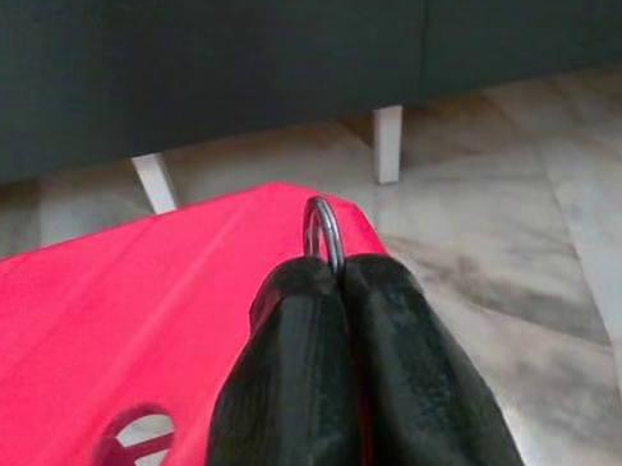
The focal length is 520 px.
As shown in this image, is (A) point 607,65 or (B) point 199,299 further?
(A) point 607,65

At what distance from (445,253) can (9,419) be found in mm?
689

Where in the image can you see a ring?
(322, 229)

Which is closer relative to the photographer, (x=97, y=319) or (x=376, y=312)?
(x=376, y=312)

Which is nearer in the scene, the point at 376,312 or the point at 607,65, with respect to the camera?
the point at 376,312

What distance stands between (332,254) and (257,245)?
15.7 cm

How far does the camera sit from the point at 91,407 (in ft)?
0.648

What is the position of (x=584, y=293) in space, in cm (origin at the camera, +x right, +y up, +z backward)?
(39.4, -8.7, -73.1)

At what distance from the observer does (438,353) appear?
62mm

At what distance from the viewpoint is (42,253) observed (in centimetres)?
26.8

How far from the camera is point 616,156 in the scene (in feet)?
3.011

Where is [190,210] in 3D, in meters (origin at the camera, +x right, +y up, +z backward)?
(-0.065, 0.012, -0.278)

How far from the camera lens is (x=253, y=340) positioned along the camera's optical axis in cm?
6.8

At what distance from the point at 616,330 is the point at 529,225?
0.688 ft

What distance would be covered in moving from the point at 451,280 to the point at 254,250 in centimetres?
57.1

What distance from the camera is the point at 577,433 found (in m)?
0.597

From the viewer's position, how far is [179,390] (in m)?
0.199

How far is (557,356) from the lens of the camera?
66.6cm
